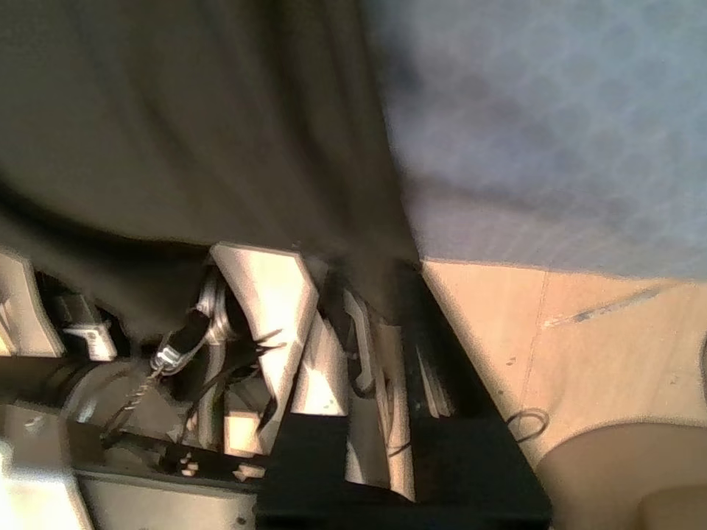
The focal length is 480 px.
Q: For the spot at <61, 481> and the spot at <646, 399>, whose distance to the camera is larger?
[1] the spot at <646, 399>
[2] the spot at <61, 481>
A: [1] the spot at <646, 399>
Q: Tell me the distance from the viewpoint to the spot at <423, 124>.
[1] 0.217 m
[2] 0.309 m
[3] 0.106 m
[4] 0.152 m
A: [3] 0.106 m
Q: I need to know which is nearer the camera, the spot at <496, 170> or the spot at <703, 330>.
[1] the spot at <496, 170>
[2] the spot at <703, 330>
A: [1] the spot at <496, 170>
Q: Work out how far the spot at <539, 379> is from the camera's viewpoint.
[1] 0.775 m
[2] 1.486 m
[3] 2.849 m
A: [1] 0.775 m
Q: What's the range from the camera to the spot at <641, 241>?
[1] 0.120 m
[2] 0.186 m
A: [1] 0.120 m
